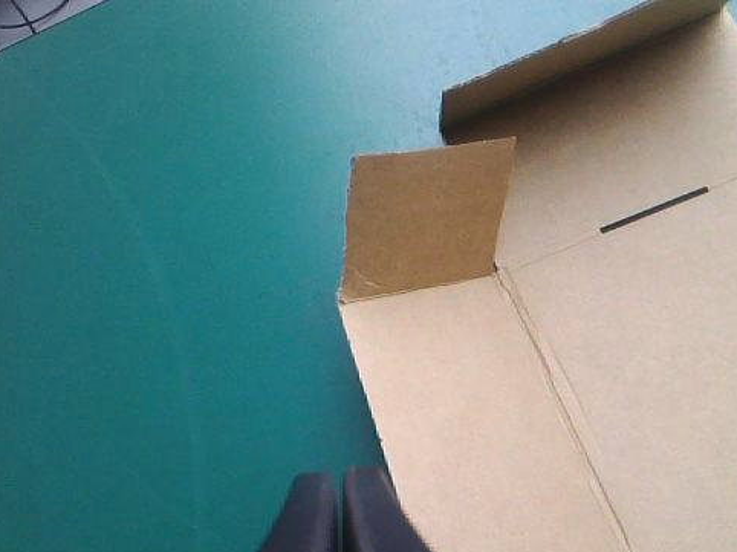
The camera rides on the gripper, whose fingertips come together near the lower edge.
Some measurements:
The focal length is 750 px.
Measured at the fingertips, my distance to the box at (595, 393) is 30.7 cm.
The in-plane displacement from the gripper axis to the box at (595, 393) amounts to 13.9 cm right and 9.9 cm down.
